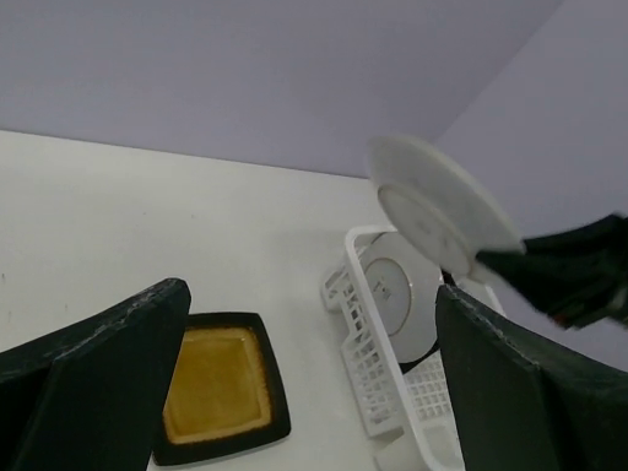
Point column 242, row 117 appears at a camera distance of 882 millimeters.
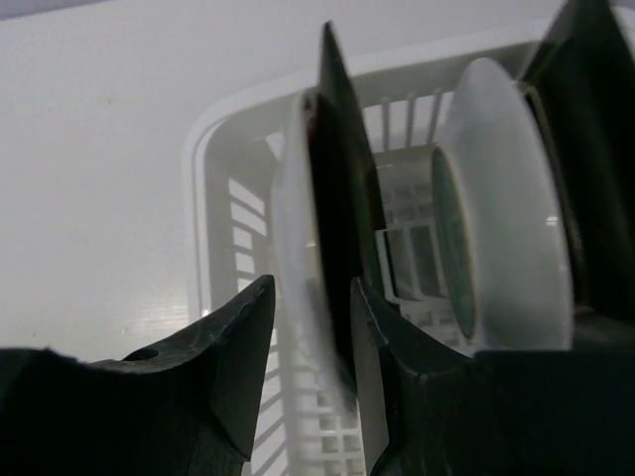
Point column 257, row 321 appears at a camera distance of 118 millimeters.
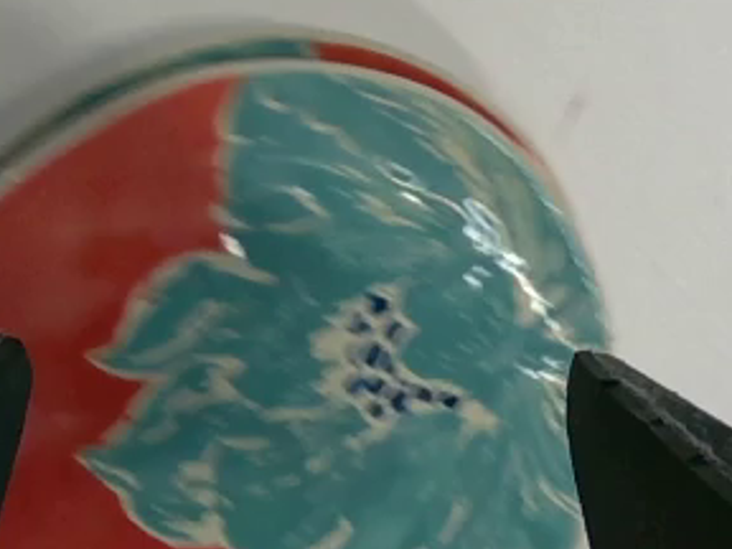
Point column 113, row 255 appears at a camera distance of 210 millimeters.
